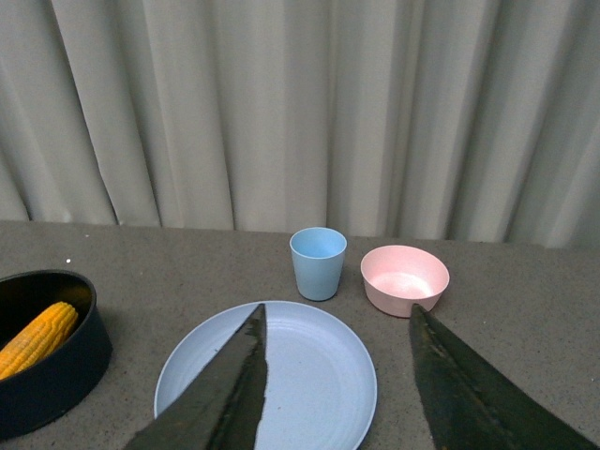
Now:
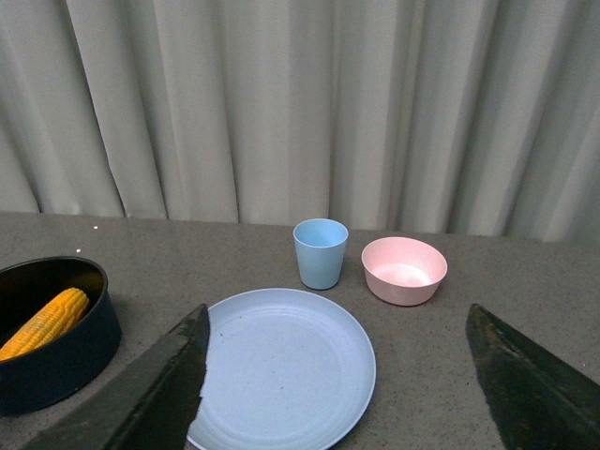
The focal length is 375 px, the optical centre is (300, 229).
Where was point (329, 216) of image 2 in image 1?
[327, 222]
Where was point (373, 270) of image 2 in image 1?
[372, 280]
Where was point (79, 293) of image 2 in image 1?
[67, 308]
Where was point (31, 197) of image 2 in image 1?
[20, 204]
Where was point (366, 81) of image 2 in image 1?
[364, 84]
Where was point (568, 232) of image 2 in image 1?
[571, 238]
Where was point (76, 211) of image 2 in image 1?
[67, 219]
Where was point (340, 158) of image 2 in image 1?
[338, 164]
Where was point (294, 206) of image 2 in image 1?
[291, 213]
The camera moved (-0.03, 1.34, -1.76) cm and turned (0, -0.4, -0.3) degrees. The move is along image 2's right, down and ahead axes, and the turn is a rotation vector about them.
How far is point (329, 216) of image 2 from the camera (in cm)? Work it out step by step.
Match in image 1: (327, 222)
Lens distortion: small
Without the rotation = (327, 222) rotated by (0, 0.4, 0.3) degrees = (330, 222)
Disparity in y = 222 − 216 = 6 px, too small to triangulate
Depth by eye ≈ 72.3 cm
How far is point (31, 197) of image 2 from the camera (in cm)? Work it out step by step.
Match in image 1: (20, 204)
Lens distortion: small
Without the rotation = (20, 204) rotated by (0, 0.4, 0.3) degrees = (24, 203)
Disparity in x = 24 − 31 = -7 px, too small to triangulate
Depth by eye ≈ 76.2 cm
